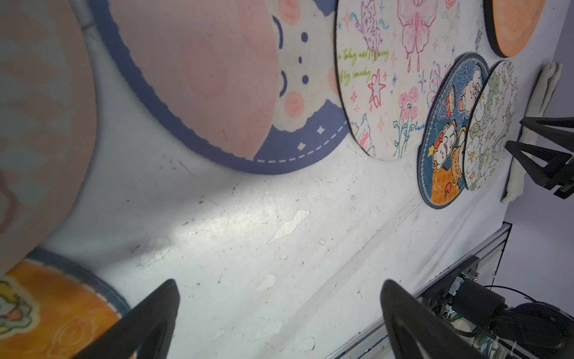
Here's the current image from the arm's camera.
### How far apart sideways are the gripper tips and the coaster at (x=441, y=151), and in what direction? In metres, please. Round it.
Right by 0.19 metres

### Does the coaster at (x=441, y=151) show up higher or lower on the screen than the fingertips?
Higher

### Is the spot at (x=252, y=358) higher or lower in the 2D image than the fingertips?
Lower

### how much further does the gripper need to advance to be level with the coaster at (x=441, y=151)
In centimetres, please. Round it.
17 centimetres

